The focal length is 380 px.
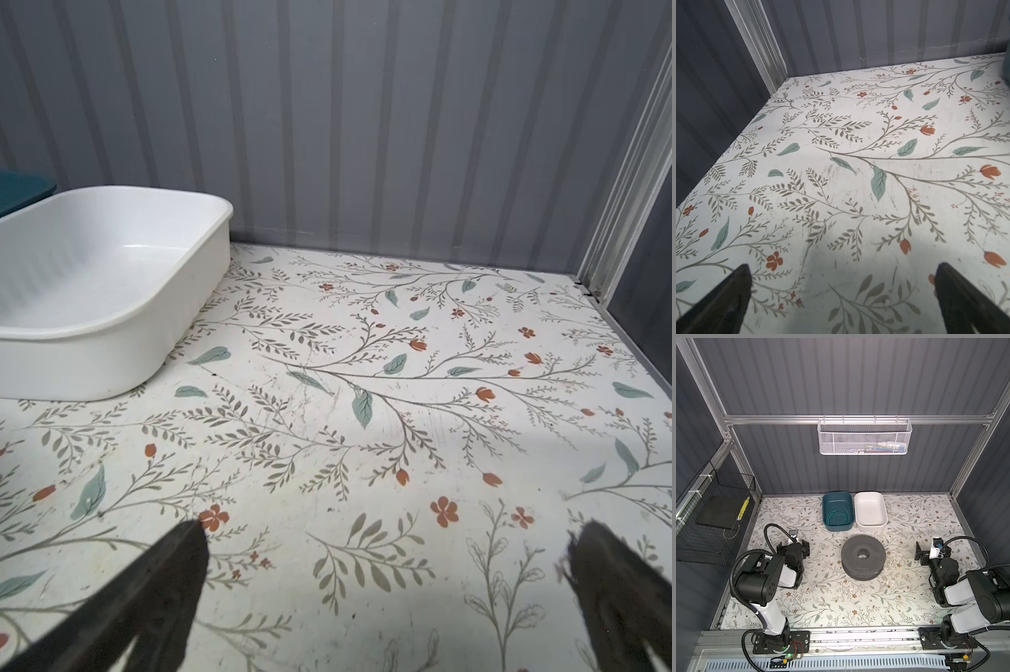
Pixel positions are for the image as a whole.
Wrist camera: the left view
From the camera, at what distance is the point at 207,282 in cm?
36.6

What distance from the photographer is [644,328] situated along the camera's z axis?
40.5 cm

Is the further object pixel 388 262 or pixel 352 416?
pixel 388 262

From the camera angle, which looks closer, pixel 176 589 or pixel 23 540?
pixel 176 589

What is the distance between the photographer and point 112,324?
0.800 ft

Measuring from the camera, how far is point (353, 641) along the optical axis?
0.558 ft

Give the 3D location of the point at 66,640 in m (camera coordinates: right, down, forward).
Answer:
(-0.043, 0.046, 0.069)

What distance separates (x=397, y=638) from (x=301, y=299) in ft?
0.926

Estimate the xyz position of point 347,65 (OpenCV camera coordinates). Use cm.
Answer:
(1.5, -27.7, 40.8)

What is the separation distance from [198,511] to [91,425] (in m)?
0.100

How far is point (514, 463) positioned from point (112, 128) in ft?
1.790

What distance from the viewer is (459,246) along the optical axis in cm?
50.2

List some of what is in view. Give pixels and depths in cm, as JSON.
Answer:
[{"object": "empty white bin", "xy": [47, 342], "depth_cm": 23.9}]

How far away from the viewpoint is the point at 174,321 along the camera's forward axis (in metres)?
0.307

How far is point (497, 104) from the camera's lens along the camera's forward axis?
40.4 cm

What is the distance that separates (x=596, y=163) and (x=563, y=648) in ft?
1.560

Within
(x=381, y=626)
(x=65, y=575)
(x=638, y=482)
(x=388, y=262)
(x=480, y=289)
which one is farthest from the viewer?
(x=388, y=262)

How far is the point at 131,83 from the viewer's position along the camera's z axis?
0.453 metres
